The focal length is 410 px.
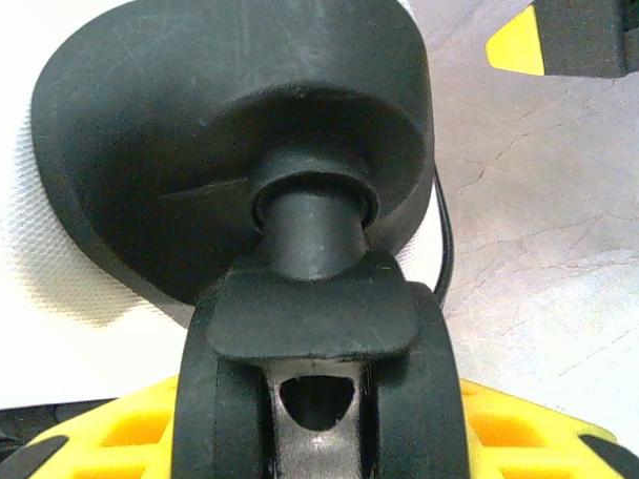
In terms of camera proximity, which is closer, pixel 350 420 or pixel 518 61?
pixel 350 420

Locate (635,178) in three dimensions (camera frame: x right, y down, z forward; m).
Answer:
(0.229, -0.045, 0.296)

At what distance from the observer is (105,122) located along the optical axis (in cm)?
7.4

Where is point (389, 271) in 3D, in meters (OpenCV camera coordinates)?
(0.010, 0.005, 0.062)

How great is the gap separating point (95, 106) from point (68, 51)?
0.013 m

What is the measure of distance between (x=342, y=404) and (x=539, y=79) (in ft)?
1.202

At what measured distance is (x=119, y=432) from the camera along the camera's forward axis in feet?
0.225

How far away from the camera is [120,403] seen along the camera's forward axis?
74mm

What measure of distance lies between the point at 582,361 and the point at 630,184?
0.137 metres

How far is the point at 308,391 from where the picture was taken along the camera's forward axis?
0.231 feet

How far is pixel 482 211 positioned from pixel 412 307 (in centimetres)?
27.3

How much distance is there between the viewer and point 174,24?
0.235 feet

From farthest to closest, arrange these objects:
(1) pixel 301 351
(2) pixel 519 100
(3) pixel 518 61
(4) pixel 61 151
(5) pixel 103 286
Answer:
(2) pixel 519 100 → (3) pixel 518 61 → (5) pixel 103 286 → (4) pixel 61 151 → (1) pixel 301 351

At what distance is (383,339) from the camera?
0.054 meters

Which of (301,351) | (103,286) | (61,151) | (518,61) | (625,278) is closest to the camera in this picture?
(301,351)

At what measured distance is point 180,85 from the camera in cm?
6.9

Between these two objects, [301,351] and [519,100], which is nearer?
[301,351]

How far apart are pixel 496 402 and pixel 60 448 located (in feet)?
0.234

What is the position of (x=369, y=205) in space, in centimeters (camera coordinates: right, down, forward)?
(0.9, -0.6, 7.2)

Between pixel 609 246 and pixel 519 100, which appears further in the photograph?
pixel 519 100

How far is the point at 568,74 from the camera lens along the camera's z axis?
205mm

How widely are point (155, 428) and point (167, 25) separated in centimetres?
7.1

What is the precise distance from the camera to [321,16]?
0.223 ft
